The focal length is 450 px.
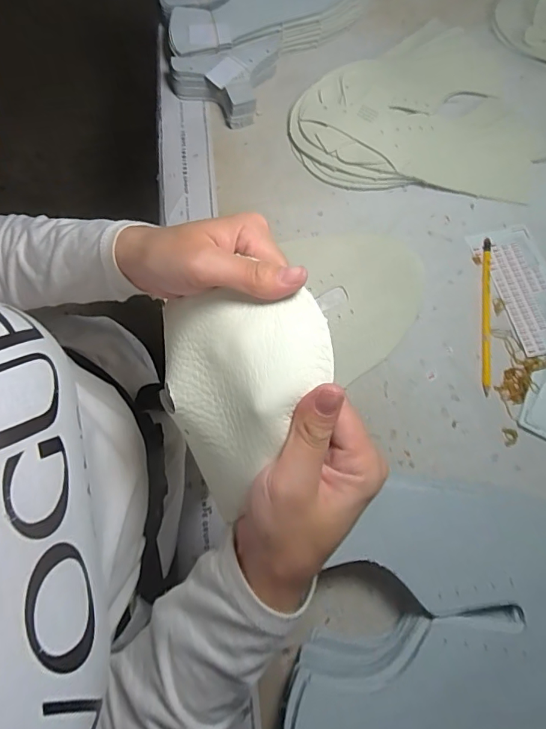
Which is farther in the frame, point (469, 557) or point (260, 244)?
point (469, 557)

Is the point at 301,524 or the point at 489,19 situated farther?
the point at 489,19

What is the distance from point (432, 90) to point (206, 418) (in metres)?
0.533

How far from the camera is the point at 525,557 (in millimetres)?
455

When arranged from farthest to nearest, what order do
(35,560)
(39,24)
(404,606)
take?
(39,24), (404,606), (35,560)

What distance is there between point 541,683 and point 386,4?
2.493ft

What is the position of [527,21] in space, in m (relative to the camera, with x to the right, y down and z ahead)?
(0.359, -0.483, 0.529)

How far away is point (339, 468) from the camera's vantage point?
239mm

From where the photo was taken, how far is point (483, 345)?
0.521 meters

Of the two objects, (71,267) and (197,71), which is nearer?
(71,267)

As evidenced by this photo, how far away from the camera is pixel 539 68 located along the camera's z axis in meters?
0.536

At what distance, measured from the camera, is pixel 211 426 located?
0.251 m

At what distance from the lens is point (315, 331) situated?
22.5 cm

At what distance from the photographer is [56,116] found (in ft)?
6.092

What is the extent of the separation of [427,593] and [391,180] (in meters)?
0.409

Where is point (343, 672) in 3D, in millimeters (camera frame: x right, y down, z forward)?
(55, 231, 456)

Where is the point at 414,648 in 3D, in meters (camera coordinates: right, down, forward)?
(0.113, 0.212, 0.454)

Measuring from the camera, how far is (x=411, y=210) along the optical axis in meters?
0.528

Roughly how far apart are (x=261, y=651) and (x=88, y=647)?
88mm

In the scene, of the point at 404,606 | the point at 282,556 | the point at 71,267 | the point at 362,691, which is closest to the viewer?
the point at 282,556

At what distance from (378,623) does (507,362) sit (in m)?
0.284

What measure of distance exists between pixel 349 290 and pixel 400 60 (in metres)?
0.322

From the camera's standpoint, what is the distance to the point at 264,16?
0.472 meters
